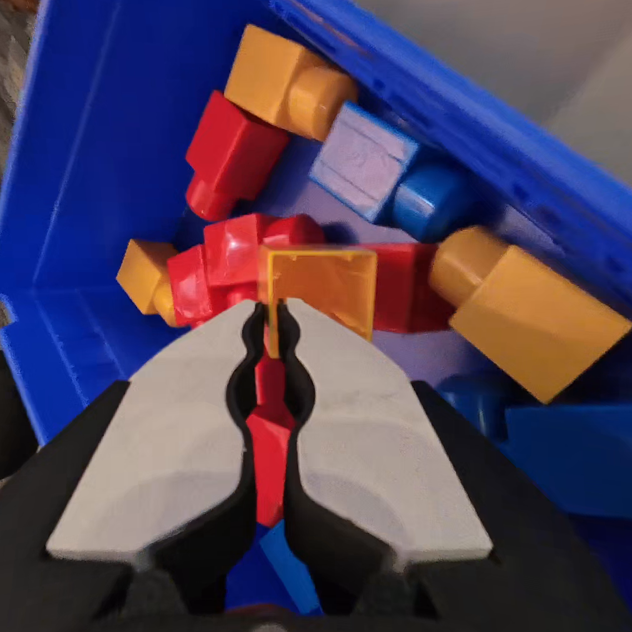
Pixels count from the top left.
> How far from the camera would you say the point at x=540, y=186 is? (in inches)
3.4 in
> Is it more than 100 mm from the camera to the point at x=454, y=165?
yes
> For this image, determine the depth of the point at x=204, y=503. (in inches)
2.6 in
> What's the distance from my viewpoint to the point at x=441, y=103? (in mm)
89 mm
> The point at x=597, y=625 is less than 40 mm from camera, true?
no
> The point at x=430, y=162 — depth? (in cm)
16.5 cm
